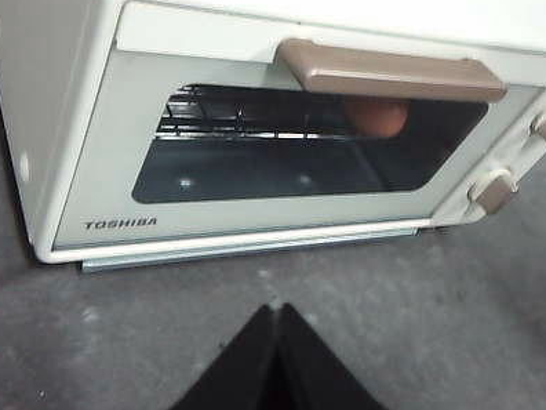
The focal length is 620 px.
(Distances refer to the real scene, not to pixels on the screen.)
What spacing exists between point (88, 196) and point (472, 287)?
1.106 feet

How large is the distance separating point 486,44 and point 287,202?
15.0 cm

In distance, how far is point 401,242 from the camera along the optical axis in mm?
525

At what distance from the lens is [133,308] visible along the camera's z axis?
1.249 feet

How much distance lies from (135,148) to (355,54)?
4.50 inches

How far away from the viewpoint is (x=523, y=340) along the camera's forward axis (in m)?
0.504

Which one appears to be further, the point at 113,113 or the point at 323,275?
the point at 323,275

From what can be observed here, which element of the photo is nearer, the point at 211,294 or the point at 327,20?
the point at 327,20

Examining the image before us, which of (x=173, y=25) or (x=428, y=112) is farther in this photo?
(x=428, y=112)

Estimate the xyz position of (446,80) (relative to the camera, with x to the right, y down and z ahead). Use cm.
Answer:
(8.7, -6.3, 31.3)

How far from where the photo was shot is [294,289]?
0.443m

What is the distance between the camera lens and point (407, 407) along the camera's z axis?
1.359 ft

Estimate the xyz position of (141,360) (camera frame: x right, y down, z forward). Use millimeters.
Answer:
(-74, 88, 361)

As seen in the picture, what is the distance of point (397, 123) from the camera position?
14.96 inches

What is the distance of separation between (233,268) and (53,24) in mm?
207

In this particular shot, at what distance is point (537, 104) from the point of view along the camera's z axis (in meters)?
0.416

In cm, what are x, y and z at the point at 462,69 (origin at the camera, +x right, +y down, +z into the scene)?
(10.1, -7.2, 32.8)

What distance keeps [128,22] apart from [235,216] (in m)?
0.172

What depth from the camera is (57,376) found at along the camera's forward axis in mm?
337

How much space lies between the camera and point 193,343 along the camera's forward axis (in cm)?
38.2

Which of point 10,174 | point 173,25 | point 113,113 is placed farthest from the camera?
point 10,174

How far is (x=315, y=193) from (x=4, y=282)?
0.631ft

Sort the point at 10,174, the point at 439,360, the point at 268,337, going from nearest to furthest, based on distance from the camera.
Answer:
the point at 268,337 → the point at 10,174 → the point at 439,360
